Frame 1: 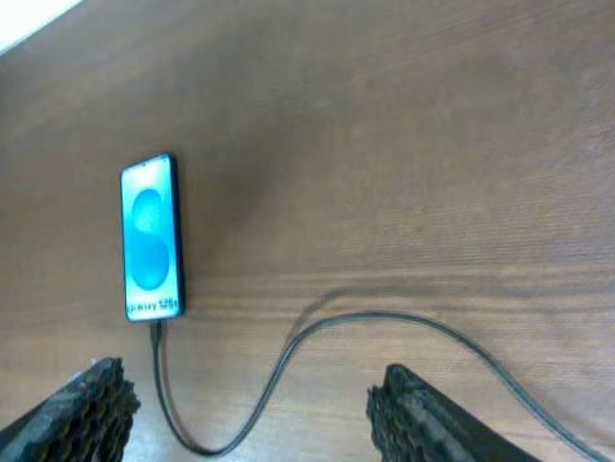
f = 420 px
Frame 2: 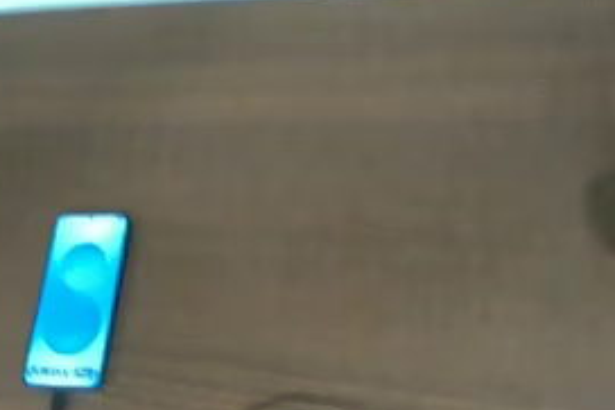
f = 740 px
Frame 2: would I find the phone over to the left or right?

left

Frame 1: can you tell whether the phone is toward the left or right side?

left

